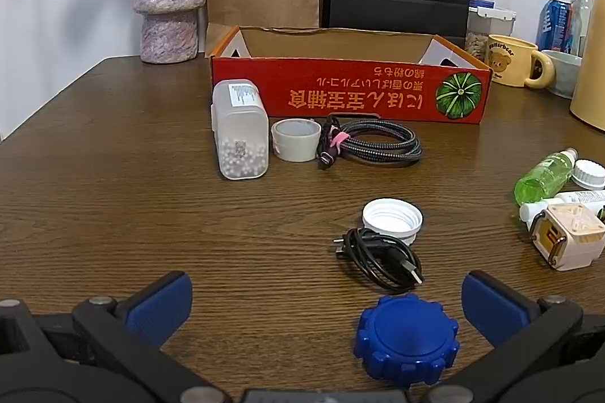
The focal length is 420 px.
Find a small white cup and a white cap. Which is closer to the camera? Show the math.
Small white cup: at (294, 139), depth ≈ 37.5 cm
White cap: at (391, 220), depth ≈ 28.3 cm
Compare the depths: 28.3 < 37.5
Closer to the camera: white cap
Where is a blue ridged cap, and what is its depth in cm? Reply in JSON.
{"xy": [407, 339], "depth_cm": 19.1}
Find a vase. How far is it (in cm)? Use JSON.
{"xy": [168, 1], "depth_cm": 62.6}
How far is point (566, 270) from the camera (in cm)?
26.3
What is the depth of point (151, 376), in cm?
6.3
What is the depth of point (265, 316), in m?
0.223
